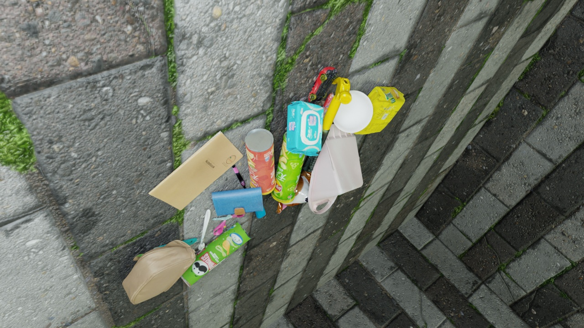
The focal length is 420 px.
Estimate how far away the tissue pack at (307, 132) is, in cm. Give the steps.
Opposite edges: (305, 101), (305, 155)
True size across the view ≈ 13.4 cm
Apparent size = 155 − 101 = 54 px
Distance = focal length × true size / apparent size = 420 × 13.4 / 54 = 104.2 cm
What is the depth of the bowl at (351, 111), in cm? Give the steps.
Opposite edges: (363, 93), (345, 132)
True size across the view ≈ 12.4 cm
Apparent size = √((363 − 345)² + (132 − 93)²) = 43 px
Distance = focal length × true size / apparent size = 420 × 12.4 / 43 = 121.1 cm
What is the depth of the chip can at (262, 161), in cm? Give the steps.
Opposite edges: (260, 128), (262, 194)
True size across the view ≈ 17.2 cm
Apparent size = √((262 − 260)² + (194 − 128)²) = 66 px
Distance = focal length × true size / apparent size = 420 × 17.2 / 66 = 109.5 cm
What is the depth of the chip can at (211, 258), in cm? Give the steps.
Opposite edges: (181, 278), (244, 230)
True size across the view ≈ 24.5 cm
Apparent size = √((244 − 181)² + (278 − 230)²) = 79 px
Distance = focal length × true size / apparent size = 420 × 24.5 / 79 = 130.3 cm
